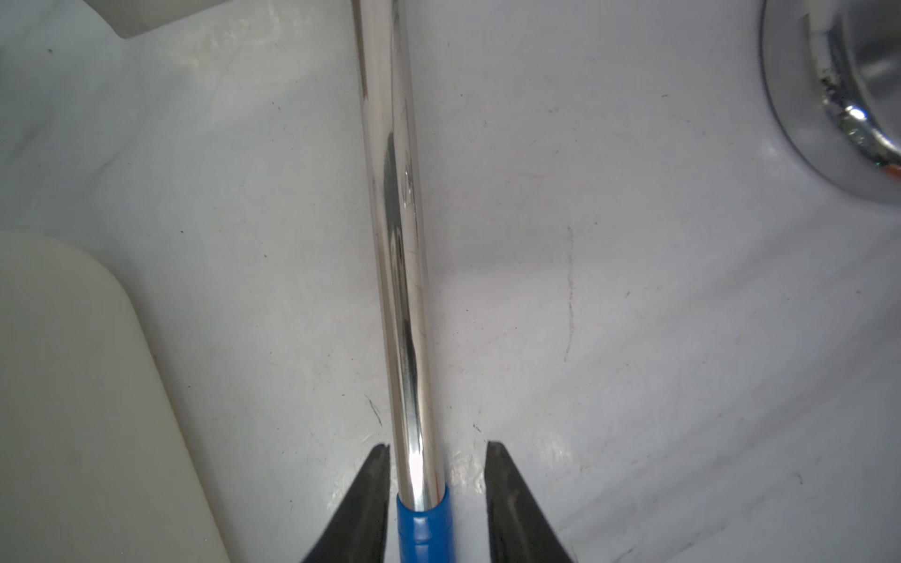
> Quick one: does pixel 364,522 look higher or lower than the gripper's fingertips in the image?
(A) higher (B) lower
B
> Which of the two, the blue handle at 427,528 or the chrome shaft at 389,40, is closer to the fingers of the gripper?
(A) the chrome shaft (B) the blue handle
B
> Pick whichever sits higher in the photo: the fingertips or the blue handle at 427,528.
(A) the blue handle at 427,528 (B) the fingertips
B
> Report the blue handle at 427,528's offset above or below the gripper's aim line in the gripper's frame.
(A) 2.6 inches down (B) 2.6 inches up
A
